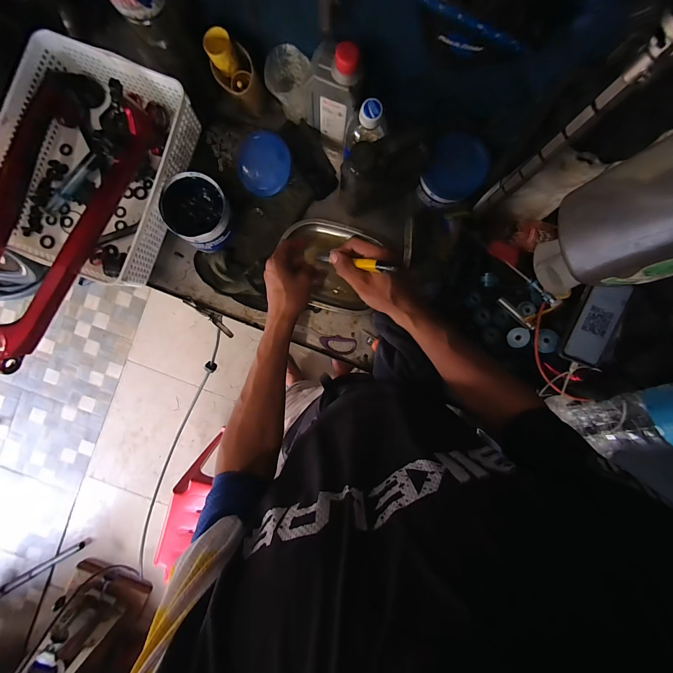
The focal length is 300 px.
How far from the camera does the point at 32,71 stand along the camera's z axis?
467 millimetres

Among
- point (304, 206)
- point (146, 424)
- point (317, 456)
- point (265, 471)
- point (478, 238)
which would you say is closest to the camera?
point (317, 456)

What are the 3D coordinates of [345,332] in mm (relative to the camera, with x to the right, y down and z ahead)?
(18, -7, 591)

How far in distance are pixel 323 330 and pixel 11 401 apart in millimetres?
1783

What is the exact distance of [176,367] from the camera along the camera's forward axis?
1430mm

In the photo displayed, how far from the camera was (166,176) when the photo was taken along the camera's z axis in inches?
18.62

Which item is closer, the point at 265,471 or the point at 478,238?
the point at 265,471

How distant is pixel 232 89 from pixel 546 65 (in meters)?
0.432

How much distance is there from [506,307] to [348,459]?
0.401 metres

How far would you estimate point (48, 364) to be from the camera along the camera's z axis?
4.882ft

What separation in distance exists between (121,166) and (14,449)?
176.2 cm

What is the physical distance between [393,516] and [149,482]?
1.677m

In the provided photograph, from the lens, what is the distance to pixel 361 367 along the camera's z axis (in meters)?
0.595

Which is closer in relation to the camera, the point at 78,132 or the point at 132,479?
the point at 78,132

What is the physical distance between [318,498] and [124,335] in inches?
61.78

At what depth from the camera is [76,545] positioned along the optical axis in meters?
1.467

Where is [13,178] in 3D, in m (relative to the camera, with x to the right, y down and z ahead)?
(-0.488, -0.238, 0.457)

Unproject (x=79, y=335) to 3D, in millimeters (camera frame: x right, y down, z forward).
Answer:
(-1235, -5, 1460)

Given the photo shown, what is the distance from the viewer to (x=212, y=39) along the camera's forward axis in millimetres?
445

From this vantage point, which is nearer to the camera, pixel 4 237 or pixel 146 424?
pixel 4 237

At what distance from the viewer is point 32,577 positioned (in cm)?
146.4

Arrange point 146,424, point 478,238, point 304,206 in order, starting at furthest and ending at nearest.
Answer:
point 146,424 → point 304,206 → point 478,238

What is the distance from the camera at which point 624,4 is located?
23.5 cm
